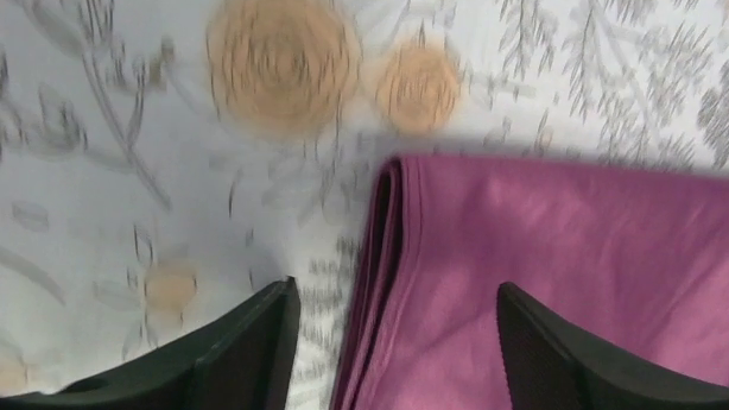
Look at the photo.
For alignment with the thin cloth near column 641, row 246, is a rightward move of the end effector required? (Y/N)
Y.
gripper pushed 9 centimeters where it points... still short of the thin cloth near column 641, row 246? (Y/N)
N.
